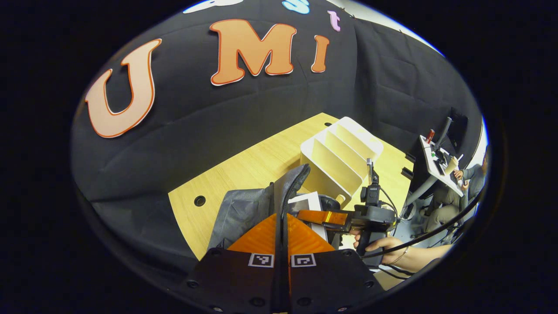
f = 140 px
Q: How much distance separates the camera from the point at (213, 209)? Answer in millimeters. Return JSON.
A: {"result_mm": 470}
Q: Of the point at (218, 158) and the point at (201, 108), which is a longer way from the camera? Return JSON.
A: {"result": "point at (218, 158)"}
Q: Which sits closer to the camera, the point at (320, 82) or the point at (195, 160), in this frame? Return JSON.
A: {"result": "point at (195, 160)"}
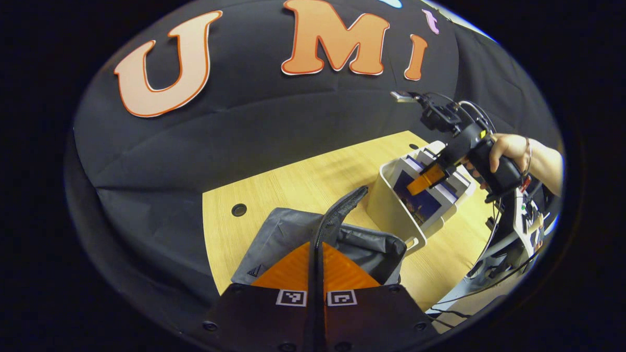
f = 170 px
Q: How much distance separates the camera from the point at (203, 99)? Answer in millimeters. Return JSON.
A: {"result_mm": 312}
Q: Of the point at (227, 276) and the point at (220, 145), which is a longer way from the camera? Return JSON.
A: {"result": "point at (220, 145)"}
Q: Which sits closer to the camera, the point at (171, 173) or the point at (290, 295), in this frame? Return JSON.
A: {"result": "point at (290, 295)"}
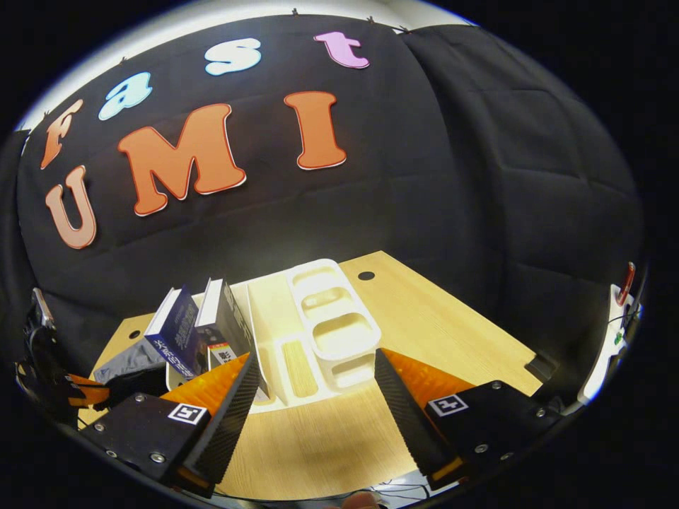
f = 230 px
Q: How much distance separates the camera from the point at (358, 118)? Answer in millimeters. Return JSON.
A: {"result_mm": 597}
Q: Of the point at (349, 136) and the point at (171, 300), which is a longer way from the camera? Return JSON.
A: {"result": "point at (349, 136)"}
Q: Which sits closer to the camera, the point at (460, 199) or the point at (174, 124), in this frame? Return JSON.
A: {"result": "point at (174, 124)"}
